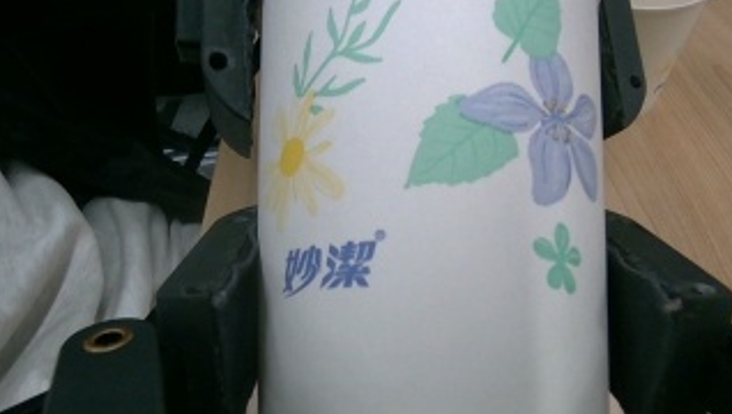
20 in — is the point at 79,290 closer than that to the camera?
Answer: Yes
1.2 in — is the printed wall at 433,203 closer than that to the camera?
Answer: No
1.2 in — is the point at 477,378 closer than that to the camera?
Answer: No
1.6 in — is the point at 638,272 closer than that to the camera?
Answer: No
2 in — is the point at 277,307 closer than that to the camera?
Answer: No
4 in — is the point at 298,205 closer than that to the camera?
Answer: Yes
